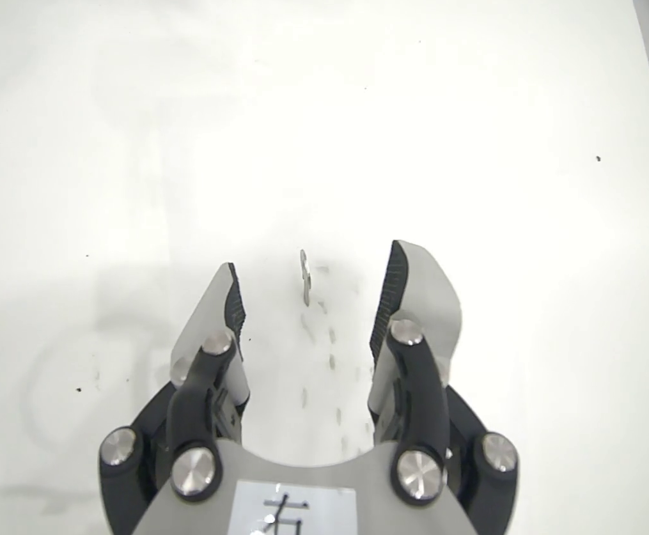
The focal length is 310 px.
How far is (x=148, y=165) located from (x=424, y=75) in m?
0.170

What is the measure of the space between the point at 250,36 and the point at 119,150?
0.095 m

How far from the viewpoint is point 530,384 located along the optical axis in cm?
20.2

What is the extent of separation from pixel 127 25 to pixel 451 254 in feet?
0.727

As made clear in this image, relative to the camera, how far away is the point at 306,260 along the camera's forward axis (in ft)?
0.536

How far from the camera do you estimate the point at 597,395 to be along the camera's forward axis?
220 millimetres

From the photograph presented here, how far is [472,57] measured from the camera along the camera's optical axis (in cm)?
19.7

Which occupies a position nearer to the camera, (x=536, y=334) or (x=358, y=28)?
(x=358, y=28)

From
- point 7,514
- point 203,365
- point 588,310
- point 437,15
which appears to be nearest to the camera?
point 203,365

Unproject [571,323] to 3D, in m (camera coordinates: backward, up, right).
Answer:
(-0.213, -0.037, 0.168)

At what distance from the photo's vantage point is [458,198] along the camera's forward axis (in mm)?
190

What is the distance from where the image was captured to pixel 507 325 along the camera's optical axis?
0.198m

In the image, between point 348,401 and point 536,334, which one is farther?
point 536,334

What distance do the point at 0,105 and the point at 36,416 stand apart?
0.513ft

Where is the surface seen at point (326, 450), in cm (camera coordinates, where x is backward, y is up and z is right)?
(-16.2, -9.6, 0.2)

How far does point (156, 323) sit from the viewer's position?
0.470ft

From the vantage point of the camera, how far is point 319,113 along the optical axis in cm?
16.8

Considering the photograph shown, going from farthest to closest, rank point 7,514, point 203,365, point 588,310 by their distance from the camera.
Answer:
point 588,310
point 7,514
point 203,365

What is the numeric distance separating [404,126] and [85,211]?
18.0cm

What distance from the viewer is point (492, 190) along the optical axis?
0.648ft

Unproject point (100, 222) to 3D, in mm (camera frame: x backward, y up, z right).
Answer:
(-138, 23, -109)

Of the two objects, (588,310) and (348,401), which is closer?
(348,401)

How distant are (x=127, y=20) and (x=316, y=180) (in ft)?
0.438
